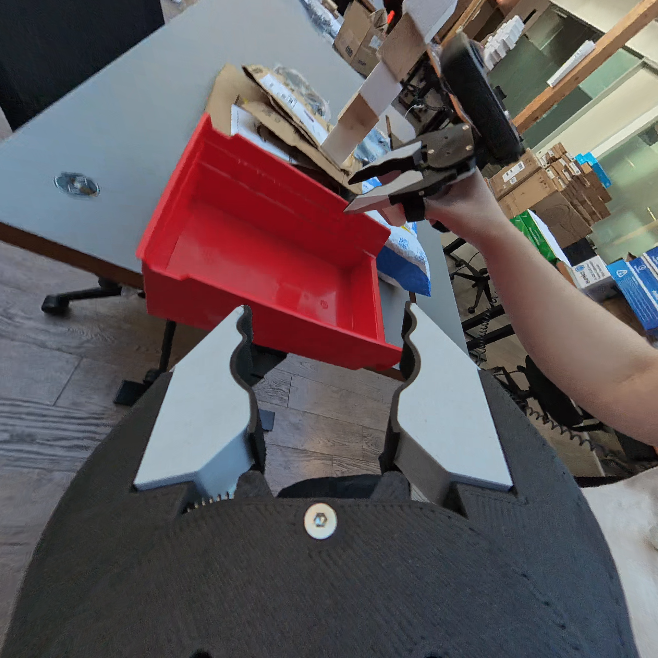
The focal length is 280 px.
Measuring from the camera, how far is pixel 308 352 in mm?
329

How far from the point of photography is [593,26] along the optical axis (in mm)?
4246

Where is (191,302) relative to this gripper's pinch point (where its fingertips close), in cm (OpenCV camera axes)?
(-12.0, -0.9, 8.9)

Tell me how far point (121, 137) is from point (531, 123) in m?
5.148

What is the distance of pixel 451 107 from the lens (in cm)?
325.5

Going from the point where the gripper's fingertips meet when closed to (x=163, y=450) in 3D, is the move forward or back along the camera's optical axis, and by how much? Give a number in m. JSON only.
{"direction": "back", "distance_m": 0.086}

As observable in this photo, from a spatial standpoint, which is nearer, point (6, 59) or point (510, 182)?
point (6, 59)

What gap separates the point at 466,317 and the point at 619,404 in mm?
2614

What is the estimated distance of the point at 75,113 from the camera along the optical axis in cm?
32.2

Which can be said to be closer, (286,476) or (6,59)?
(6,59)

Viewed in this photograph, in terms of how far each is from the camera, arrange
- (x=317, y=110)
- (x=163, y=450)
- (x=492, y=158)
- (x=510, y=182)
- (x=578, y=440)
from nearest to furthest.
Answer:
(x=163, y=450), (x=492, y=158), (x=317, y=110), (x=510, y=182), (x=578, y=440)

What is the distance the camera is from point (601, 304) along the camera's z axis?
5.394ft

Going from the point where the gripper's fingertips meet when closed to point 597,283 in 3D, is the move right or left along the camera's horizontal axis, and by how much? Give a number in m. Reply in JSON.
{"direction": "right", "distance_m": 1.509}

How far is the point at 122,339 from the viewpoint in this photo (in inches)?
39.67

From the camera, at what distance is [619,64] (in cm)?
407.3

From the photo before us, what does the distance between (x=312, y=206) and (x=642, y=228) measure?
510.6cm

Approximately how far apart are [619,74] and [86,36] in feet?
22.036

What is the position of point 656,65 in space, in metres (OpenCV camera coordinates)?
(4.359, -3.501, 3.675)

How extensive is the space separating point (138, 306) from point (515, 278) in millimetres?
1231

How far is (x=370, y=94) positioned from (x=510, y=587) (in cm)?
55.7

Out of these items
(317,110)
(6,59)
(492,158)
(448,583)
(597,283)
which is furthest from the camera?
(597,283)

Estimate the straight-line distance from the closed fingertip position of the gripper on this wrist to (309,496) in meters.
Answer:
0.512

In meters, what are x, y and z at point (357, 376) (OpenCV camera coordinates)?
(0.163, 0.269, 1.576)

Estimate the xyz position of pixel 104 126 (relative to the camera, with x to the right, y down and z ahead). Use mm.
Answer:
(-274, -247, 337)

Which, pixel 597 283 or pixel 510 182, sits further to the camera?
pixel 510 182

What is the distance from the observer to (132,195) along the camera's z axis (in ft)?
1.049

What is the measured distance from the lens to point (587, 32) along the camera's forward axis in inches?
170.21
